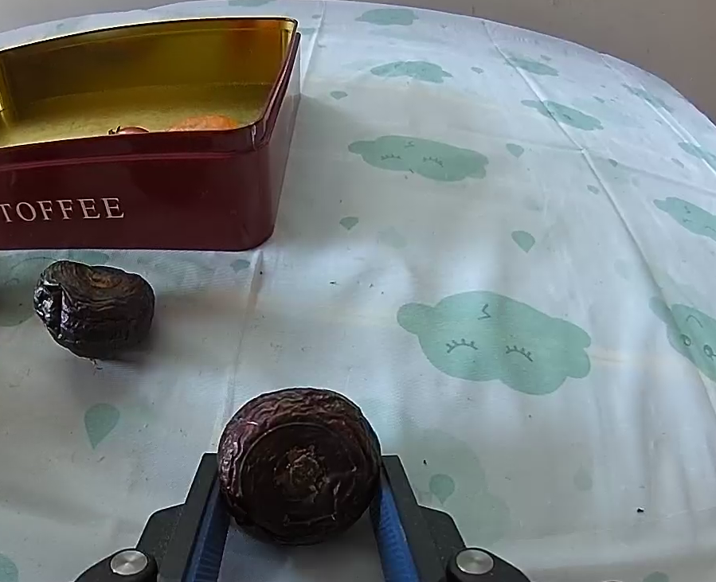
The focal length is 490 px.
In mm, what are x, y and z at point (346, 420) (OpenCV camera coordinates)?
(-2, 28, 105)

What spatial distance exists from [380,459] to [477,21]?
1.783 feet

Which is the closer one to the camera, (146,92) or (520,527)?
(520,527)

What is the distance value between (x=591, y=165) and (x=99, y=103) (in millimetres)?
322

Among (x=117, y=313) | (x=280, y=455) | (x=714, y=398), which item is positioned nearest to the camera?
(x=280, y=455)

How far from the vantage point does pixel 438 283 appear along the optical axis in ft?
0.599

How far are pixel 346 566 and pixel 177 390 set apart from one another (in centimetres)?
7.2

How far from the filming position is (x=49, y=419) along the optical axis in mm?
125

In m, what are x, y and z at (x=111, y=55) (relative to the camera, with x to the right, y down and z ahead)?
(-0.163, -0.169, 0.281)

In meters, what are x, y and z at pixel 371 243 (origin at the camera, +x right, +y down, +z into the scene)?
(0.006, -0.019, 0.195)

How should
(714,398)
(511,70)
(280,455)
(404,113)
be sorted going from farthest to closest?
(511,70) > (404,113) > (714,398) > (280,455)

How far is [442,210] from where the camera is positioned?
0.217m

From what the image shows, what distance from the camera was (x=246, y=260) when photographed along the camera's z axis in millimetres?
181

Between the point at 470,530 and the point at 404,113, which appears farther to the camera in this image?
the point at 404,113

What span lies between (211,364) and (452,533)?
0.302 ft

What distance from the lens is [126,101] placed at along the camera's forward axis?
0.938 ft

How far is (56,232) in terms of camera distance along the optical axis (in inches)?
6.84

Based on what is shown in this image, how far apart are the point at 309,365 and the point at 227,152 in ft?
0.250

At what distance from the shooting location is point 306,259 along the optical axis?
0.184 metres

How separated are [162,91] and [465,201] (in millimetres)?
215

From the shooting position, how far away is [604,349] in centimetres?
16.9

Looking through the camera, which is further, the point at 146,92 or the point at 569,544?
the point at 146,92

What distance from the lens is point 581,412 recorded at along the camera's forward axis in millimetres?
148
